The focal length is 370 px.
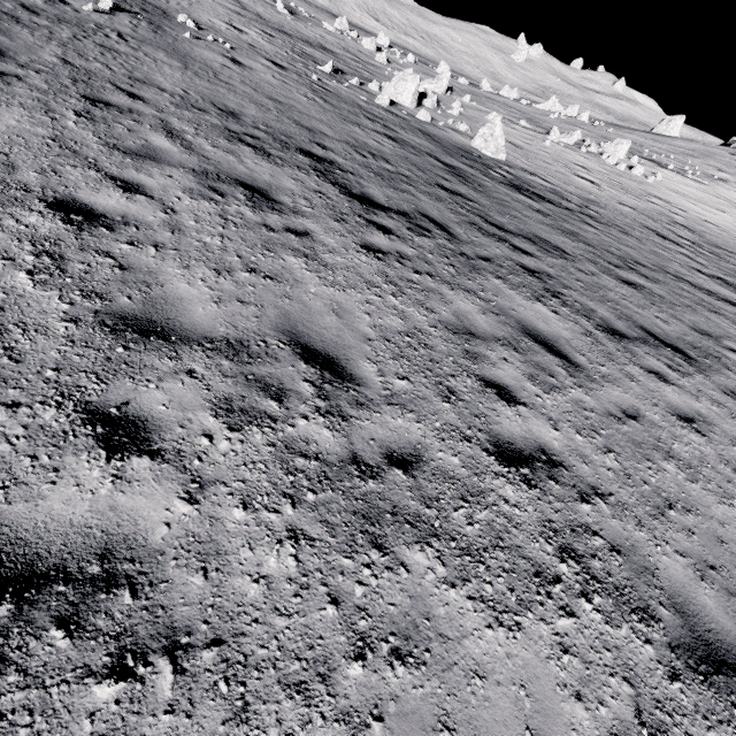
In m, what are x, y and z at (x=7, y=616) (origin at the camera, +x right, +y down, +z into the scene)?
(-1.87, 1.29, 1.91)

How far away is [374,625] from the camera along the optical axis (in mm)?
2445

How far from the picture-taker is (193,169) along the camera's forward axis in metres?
6.14

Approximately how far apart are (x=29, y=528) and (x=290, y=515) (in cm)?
155

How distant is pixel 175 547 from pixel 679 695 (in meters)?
3.89

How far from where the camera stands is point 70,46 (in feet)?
27.2

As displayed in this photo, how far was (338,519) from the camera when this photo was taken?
2861mm

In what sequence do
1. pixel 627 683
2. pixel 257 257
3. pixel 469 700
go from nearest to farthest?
pixel 469 700, pixel 627 683, pixel 257 257

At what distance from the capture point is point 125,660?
6.38 feet

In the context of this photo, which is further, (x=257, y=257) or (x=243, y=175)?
(x=243, y=175)

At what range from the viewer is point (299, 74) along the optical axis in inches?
604

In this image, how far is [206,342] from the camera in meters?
3.65

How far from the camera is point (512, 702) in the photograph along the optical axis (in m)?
2.41

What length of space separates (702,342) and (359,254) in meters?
8.87

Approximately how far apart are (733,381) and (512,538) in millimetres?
8098

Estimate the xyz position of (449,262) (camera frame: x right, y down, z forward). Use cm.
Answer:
(156, -203, 708)

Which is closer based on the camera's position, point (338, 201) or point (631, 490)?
point (631, 490)

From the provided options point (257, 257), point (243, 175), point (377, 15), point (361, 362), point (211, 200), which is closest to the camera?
point (361, 362)

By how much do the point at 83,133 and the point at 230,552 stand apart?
6835 millimetres

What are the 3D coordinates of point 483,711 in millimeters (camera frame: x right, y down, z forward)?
(729, 2166, 2322)

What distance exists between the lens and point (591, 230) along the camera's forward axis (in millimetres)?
13297

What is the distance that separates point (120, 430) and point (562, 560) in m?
3.86

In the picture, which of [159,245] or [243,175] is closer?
[159,245]
